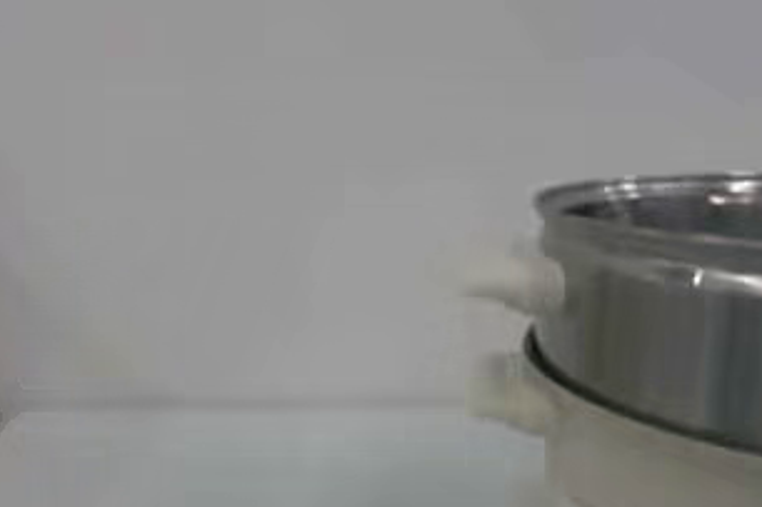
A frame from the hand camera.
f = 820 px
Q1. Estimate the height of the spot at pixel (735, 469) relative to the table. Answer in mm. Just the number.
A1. 157

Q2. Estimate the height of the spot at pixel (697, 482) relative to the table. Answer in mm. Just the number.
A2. 146

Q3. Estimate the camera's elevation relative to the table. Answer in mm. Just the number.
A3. 296

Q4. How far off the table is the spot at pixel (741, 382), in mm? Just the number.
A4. 189

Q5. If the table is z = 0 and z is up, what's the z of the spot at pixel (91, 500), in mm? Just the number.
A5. 0

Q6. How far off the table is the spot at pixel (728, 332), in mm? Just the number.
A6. 205

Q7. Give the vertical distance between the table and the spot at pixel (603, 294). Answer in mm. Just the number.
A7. 206

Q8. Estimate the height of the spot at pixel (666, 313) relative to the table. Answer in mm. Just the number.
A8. 206

